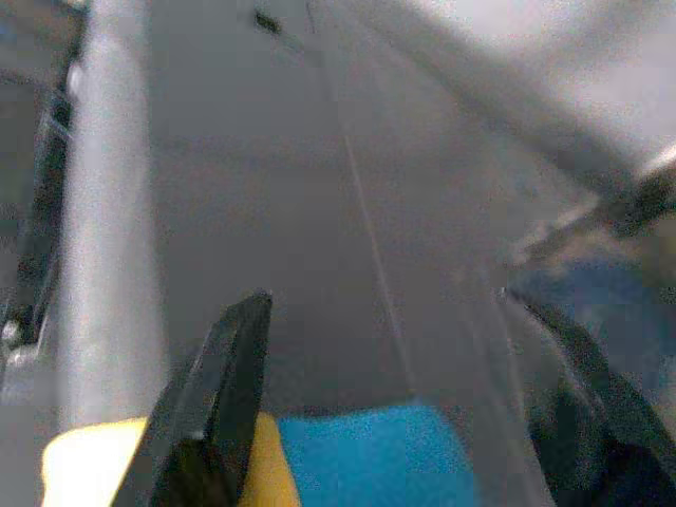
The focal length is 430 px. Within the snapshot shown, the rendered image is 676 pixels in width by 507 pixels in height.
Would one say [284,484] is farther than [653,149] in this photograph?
No

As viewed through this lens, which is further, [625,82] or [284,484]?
[625,82]

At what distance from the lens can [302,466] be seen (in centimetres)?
9.5

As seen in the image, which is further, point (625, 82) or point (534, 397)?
point (625, 82)

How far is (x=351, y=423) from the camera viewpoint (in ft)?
0.367

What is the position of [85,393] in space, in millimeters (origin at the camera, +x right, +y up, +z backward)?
(-63, -36, -105)

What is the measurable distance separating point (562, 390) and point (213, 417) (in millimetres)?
62

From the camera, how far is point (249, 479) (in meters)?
0.084

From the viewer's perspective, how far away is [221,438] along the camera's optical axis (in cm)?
7.0

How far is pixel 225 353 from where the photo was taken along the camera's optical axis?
0.263ft

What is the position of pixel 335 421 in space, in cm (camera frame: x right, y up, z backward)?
(-0.1, -4.5, -11.0)

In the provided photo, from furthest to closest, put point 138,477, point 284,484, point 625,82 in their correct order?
1. point 625,82
2. point 284,484
3. point 138,477

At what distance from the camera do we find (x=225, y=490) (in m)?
0.071

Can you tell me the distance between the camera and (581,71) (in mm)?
474

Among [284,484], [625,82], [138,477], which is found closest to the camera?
[138,477]

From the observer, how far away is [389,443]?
0.372 feet

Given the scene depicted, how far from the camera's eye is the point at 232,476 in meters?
0.073

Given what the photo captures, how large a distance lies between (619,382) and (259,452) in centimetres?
7.0

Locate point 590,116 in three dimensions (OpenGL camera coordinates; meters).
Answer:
(0.317, 0.165, -0.537)

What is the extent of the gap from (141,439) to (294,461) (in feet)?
0.124

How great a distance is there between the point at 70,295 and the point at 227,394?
7.0 centimetres
